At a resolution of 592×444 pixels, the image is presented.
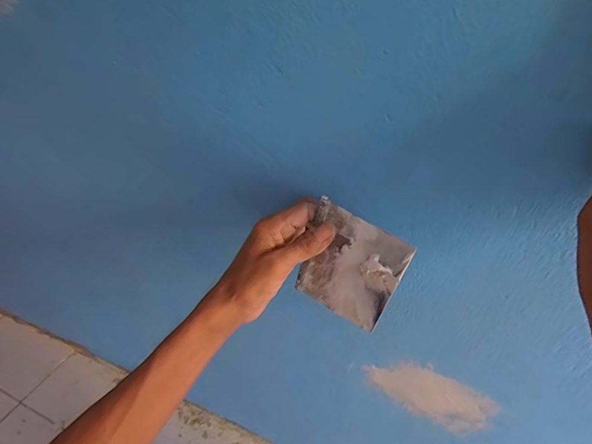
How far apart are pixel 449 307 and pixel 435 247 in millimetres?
80

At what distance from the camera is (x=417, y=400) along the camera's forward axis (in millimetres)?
505

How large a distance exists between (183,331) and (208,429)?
734 millimetres

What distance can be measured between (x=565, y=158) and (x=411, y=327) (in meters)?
0.25

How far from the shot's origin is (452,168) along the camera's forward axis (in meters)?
0.29

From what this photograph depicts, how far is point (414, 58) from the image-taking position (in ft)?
0.86

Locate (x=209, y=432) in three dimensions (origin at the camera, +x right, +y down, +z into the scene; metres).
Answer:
(-0.208, 0.509, 0.910)

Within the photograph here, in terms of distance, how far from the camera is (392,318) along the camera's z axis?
16.87 inches

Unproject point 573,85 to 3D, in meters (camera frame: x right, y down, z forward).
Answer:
(0.169, -0.083, 0.229)

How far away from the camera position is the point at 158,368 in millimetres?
315

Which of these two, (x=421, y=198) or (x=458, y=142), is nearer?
(x=458, y=142)

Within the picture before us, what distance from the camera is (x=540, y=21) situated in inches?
8.62

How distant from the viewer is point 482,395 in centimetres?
44.2

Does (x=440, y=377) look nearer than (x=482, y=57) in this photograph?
No

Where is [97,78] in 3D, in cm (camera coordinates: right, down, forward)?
(-60.2, -43.7, 114.5)

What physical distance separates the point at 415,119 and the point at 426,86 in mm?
25

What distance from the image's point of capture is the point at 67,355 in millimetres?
1117

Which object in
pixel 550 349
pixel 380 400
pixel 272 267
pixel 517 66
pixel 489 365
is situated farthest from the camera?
pixel 380 400

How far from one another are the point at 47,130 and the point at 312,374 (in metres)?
1.15

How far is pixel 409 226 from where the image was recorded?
352mm

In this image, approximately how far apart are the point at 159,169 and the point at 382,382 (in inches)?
56.18

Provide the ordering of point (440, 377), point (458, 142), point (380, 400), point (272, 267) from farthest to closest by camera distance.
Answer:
point (380, 400) → point (440, 377) → point (272, 267) → point (458, 142)

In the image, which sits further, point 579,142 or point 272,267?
point 272,267
